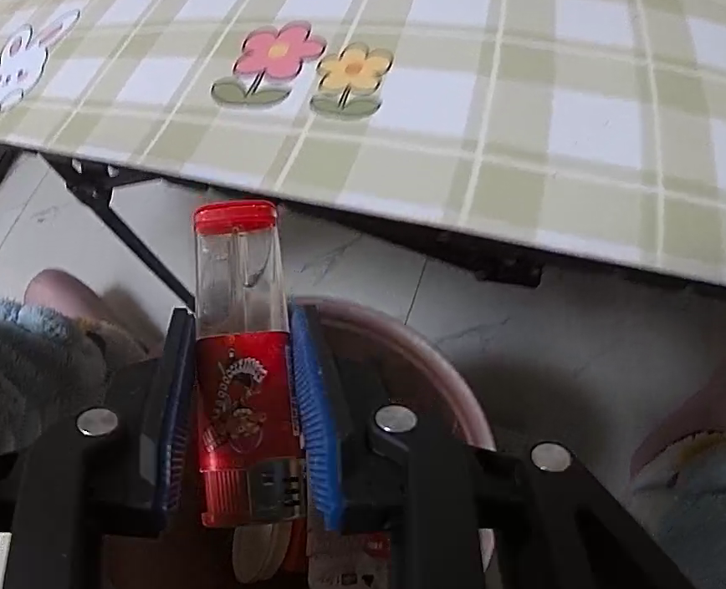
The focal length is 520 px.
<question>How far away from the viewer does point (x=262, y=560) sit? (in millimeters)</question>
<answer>It's roughly 372 mm from the lens.</answer>
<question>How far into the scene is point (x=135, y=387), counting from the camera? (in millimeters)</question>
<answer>The camera is 87 mm from point (x=135, y=387).</answer>
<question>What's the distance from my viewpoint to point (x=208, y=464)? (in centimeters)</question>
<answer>11.0 cm, roughly.</answer>
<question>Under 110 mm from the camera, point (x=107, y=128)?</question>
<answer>no</answer>
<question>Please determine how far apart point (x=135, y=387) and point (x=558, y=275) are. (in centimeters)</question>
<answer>About 65.7 cm, straight-line.</answer>
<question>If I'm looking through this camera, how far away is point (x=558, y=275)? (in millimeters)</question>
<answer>About 666 mm from the camera.</answer>
